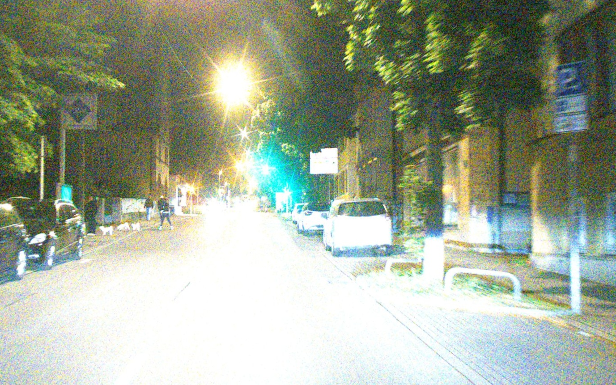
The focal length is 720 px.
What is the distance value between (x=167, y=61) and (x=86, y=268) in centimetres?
5316

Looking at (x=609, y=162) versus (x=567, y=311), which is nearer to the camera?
(x=567, y=311)

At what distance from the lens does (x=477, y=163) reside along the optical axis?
2115 centimetres

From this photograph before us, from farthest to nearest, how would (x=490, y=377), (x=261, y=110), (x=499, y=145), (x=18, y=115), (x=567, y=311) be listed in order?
(x=261, y=110) > (x=499, y=145) > (x=18, y=115) > (x=567, y=311) > (x=490, y=377)

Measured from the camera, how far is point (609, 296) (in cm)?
1107

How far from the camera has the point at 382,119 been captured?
3664cm

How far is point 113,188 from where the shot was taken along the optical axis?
163 feet

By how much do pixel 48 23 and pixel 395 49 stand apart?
34.3 ft

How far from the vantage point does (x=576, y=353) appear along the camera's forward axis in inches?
293

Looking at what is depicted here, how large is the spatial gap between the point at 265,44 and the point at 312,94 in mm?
4267

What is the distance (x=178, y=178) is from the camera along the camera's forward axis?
78.5 meters

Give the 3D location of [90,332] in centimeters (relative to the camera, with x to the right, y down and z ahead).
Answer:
(-251, 154, 823)

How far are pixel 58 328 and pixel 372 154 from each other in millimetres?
31519

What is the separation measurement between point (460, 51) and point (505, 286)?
372 centimetres

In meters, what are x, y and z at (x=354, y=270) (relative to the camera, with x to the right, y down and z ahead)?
(1.04, 1.69, 16.42)

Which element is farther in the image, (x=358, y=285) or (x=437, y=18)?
(x=358, y=285)

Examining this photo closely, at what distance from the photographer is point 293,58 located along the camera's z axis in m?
40.5

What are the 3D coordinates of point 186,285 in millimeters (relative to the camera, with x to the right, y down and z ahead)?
(-2216, 1623, 13113)

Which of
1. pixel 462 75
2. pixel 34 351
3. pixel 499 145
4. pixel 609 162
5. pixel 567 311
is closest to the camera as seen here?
pixel 34 351

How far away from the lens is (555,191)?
15.2 meters

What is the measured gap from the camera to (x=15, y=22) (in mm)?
18959

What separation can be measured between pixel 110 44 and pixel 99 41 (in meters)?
0.30
